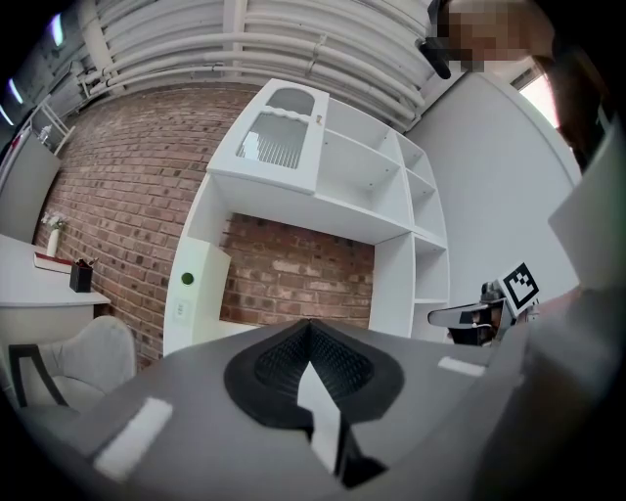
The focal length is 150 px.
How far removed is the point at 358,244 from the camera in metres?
0.783

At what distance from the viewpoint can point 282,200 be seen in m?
0.436

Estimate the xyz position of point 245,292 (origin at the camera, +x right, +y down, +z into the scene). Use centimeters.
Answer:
(-26.6, 18.8, 57.7)

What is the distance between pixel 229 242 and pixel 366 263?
691 millimetres

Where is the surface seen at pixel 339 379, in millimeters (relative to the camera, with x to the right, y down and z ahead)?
(17, 75, 66)

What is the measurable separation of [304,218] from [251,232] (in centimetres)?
25.8

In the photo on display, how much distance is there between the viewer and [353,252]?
2.498 ft

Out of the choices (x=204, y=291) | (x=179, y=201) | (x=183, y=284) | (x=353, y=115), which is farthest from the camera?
(x=353, y=115)

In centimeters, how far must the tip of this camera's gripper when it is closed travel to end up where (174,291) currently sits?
31.9

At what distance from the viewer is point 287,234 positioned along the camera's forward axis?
0.677m

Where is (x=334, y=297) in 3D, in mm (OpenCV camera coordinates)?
(117, 244, 682)

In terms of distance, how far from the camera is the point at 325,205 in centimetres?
43.8

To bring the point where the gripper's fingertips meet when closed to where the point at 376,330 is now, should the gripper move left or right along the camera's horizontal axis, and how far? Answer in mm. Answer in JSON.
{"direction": "right", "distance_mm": 280}

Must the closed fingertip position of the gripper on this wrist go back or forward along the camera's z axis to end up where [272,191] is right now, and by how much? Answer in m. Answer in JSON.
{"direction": "forward", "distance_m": 0.285}

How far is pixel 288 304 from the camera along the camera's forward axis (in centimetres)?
61.6

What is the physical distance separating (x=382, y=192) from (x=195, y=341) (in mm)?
916

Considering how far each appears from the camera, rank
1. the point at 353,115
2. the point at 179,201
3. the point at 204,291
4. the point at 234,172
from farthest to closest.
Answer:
1. the point at 353,115
2. the point at 179,201
3. the point at 234,172
4. the point at 204,291

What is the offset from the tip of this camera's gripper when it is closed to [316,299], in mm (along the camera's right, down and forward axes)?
(23, 190, 546)

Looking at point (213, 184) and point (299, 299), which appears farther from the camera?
point (299, 299)

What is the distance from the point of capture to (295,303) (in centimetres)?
62.6

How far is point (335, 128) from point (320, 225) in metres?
0.623

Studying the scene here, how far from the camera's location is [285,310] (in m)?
0.607

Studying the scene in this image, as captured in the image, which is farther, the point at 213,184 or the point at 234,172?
the point at 213,184

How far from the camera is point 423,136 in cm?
108.9

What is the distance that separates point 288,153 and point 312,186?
0.138 meters

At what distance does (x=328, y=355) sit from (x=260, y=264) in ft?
1.910

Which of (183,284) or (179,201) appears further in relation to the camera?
(179,201)
